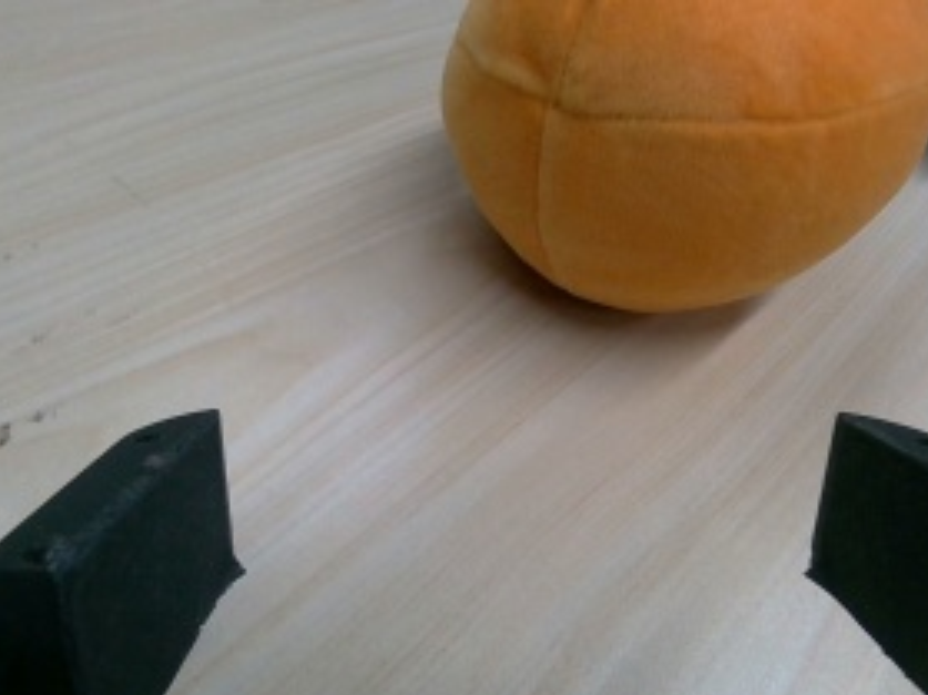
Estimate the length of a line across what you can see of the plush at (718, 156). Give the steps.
True size ≈ 11.1 cm
Opposite edges: (457, 156), (919, 156)
Apparent size = 919 − 457 = 462 px
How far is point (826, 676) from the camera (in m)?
0.153
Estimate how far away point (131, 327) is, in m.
0.186
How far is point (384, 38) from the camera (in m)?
0.317
